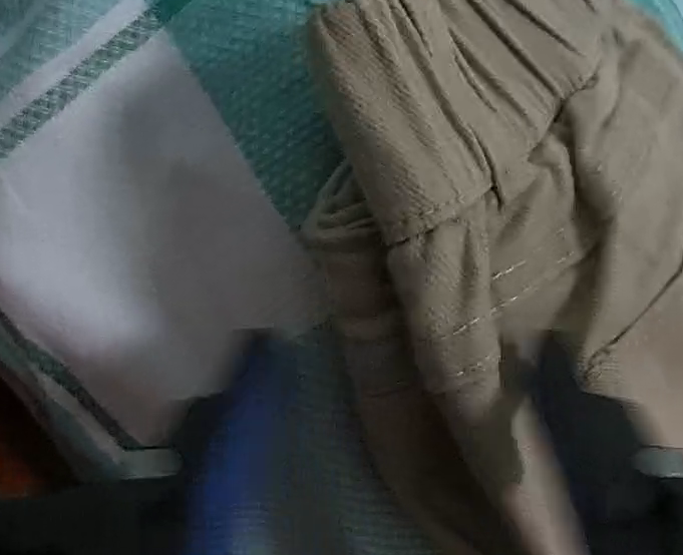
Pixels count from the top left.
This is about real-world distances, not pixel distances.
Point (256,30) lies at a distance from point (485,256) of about 0.069 m.
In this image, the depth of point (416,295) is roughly 0.115 m.
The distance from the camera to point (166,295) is 0.136 m.
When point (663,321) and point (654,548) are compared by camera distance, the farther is point (663,321).
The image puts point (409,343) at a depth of 0.121 m.
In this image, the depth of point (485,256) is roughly 0.122 m.
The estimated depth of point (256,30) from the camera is 0.127 m.
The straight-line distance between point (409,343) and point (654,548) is 0.065 m.
